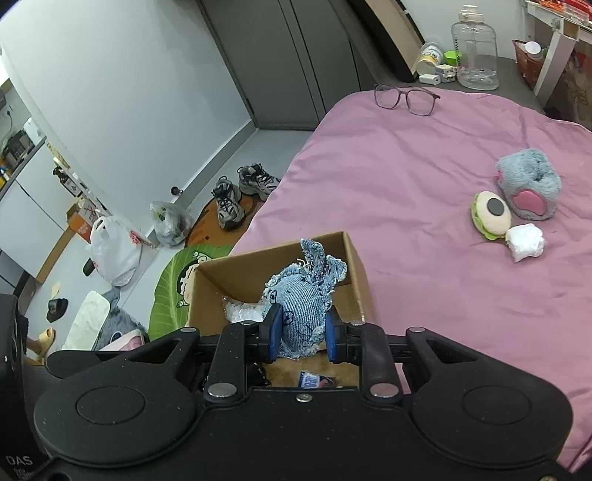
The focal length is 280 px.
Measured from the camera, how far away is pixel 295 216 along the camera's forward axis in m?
0.39

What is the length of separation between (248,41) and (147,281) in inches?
48.50

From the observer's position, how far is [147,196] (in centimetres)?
111.5

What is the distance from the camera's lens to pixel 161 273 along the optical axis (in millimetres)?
1083

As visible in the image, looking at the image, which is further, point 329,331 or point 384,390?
point 329,331

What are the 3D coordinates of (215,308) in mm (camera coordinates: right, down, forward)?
(-93, 67, 274)

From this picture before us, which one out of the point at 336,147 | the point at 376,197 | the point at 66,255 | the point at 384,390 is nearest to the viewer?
the point at 384,390

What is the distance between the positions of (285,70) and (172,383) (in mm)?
1398

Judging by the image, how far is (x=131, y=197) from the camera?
3.439 feet

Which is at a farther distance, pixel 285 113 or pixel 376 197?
pixel 285 113

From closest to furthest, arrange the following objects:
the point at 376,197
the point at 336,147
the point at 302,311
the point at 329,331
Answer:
1. the point at 329,331
2. the point at 302,311
3. the point at 376,197
4. the point at 336,147

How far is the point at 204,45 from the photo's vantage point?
1071mm

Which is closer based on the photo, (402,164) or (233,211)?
(402,164)

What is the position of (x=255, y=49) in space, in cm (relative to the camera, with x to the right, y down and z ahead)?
(-24.1, -95.6, 109.5)

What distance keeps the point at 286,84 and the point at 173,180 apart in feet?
2.40

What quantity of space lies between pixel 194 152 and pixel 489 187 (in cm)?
131.4

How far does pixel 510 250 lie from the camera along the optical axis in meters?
0.26

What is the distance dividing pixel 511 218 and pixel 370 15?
594 mm

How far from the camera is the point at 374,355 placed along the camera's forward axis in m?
0.07

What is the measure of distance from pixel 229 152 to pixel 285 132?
32.8cm

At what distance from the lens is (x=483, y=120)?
1.266 feet

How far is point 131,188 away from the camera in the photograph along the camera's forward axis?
103.2 centimetres

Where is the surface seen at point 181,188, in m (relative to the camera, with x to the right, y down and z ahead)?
(-0.610, -0.276, 1.262)
